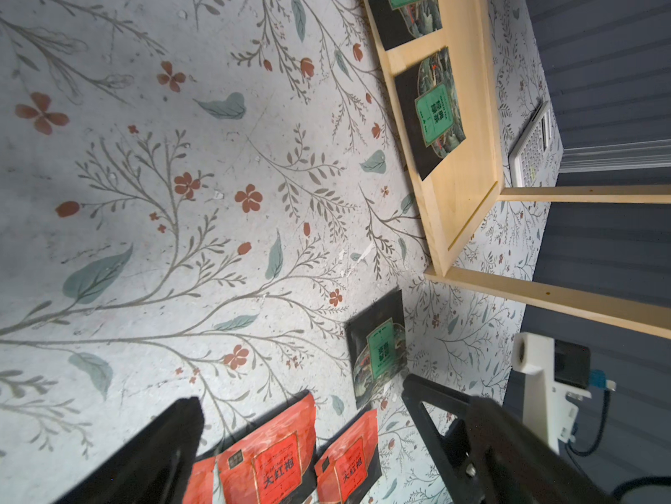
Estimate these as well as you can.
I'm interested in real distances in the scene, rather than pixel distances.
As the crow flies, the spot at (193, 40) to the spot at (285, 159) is eight centimetres.
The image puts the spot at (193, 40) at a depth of fifteen centimetres.
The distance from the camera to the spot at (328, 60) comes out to twenty centimetres.
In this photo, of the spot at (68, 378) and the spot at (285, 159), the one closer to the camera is the spot at (68, 378).
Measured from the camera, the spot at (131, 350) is fourteen centimetres away.
